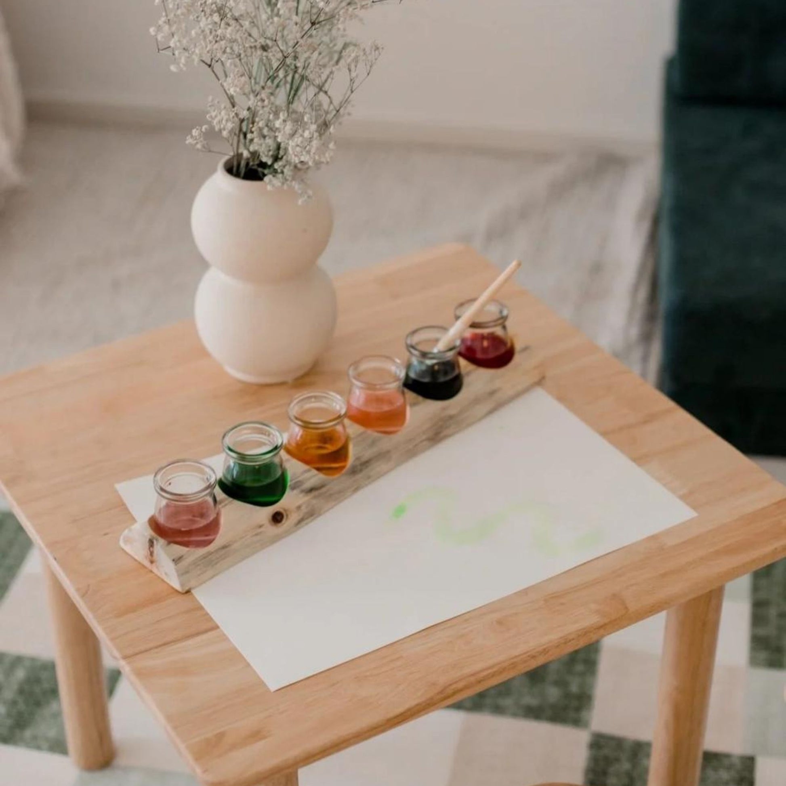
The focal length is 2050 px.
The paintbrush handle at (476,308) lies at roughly 1.98 metres from the camera.
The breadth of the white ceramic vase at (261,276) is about 0.12 metres.
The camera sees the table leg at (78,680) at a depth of 2.09 metres.
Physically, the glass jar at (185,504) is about 0.08 metres in length.
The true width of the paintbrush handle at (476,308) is 0.01 metres.
